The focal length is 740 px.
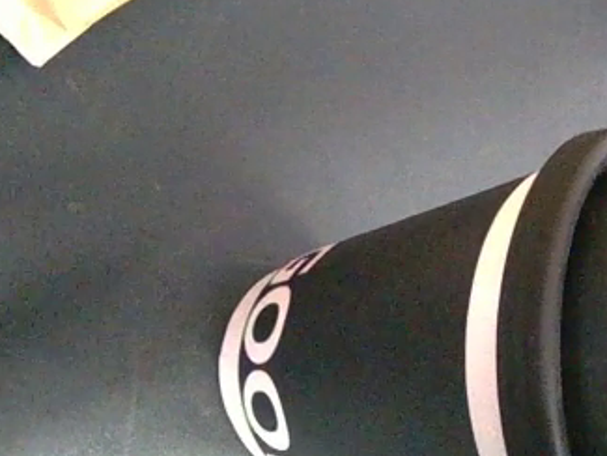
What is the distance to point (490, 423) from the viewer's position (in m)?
0.11

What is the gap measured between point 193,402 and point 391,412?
76 millimetres

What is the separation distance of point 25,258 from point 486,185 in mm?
169

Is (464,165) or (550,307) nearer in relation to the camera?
(550,307)

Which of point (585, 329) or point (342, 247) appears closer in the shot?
point (585, 329)

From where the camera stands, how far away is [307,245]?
0.22m

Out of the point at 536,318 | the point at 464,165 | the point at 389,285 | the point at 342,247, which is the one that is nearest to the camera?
the point at 536,318

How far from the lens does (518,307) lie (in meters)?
0.11

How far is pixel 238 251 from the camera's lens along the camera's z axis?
0.20 m

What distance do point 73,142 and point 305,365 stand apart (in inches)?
3.04

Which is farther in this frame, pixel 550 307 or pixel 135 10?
pixel 135 10

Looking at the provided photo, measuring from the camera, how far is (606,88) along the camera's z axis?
338 mm

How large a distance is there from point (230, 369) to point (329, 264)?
0.04 metres

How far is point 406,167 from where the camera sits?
24.7 centimetres

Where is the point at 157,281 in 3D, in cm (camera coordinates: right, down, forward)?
(-3.6, 1.3, 18.7)

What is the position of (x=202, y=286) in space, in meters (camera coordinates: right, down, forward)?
(-0.026, 0.015, 0.194)

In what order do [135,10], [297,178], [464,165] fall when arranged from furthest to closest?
[464,165]
[297,178]
[135,10]

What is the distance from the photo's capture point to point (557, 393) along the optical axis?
10.1 centimetres

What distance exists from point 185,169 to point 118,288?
36 millimetres

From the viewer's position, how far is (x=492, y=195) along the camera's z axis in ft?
0.44

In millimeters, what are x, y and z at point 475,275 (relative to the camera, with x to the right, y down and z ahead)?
(28, 8, 117)

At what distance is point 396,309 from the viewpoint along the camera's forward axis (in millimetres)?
130

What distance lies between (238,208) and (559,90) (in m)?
0.18
